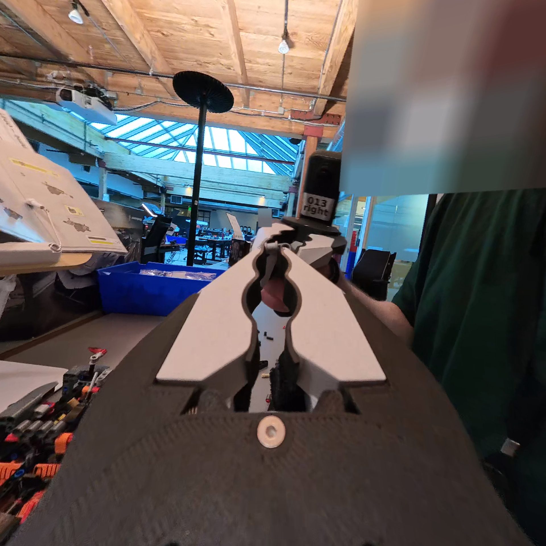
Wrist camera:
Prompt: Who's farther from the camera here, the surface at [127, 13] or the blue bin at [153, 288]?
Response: The surface at [127, 13] is deeper.

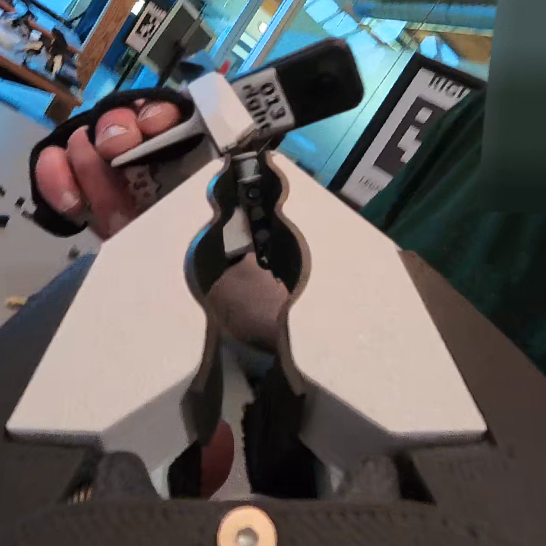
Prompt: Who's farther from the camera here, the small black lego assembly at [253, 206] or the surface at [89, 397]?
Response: The small black lego assembly at [253, 206] is deeper.

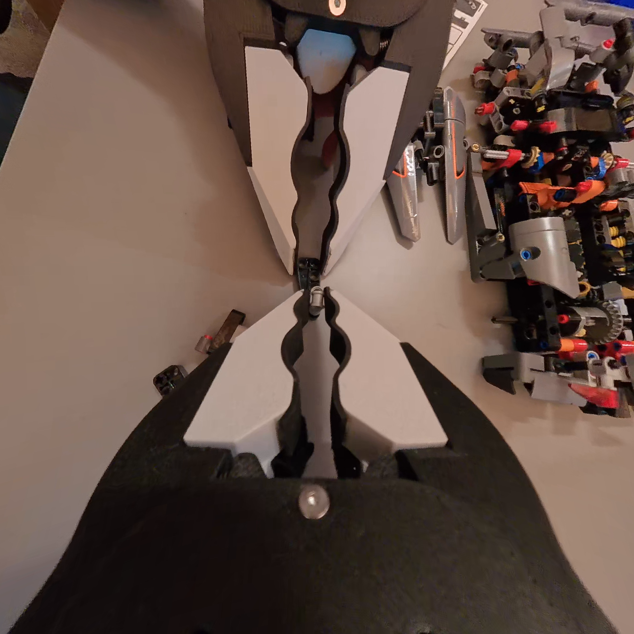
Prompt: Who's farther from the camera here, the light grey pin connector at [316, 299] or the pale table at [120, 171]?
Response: The pale table is deeper.

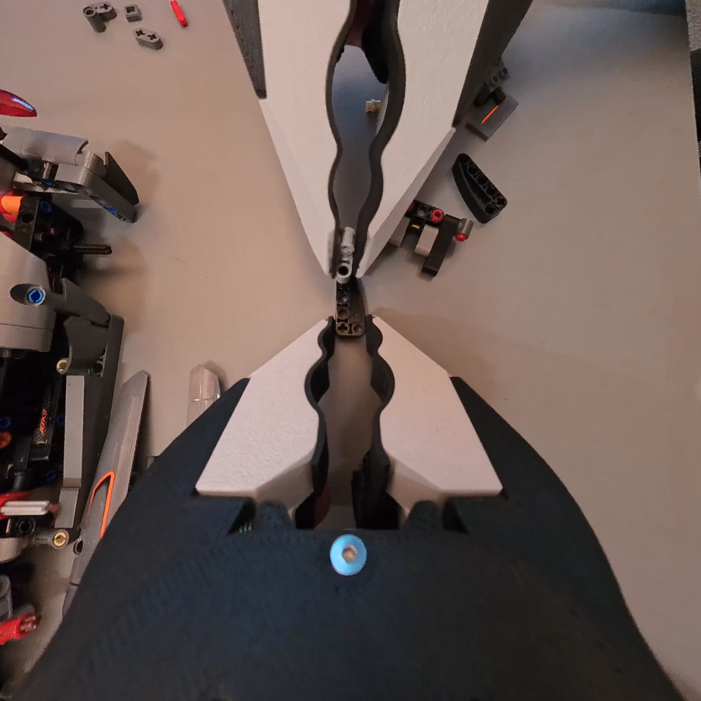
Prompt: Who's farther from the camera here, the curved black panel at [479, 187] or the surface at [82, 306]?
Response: The curved black panel at [479, 187] is deeper.

